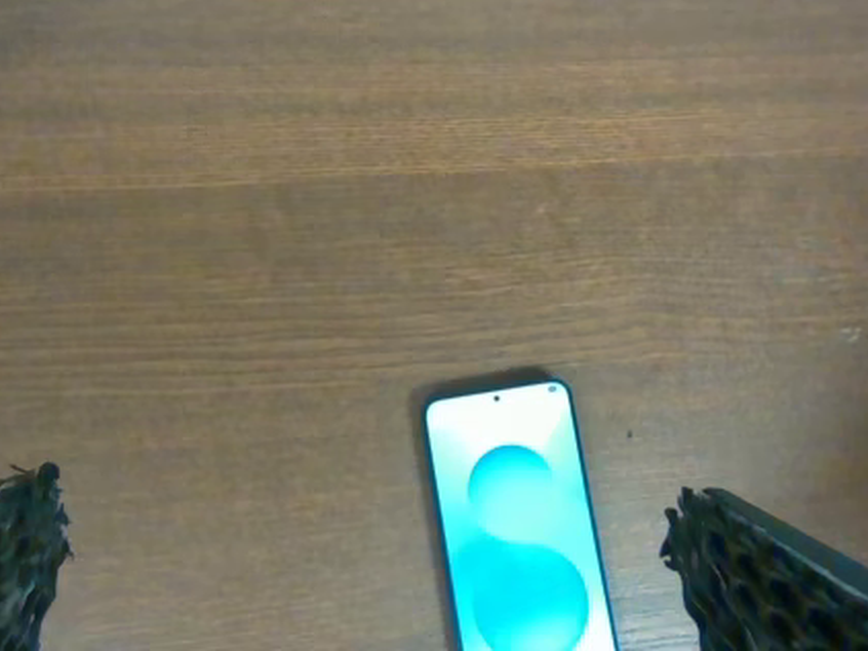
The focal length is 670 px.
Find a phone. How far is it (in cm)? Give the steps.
Location: (528, 586)
Edges: (442, 535), (592, 512)
Size in the image = √((592 - 442)² + (535 - 512)²) = 152 px
Real size ≈ 7.4 cm
Depth = focal length · real size / size in the image = 670 · 7.4 / 152 = 32.6 cm
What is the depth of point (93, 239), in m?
0.333
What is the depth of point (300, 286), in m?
0.339
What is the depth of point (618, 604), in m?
0.327
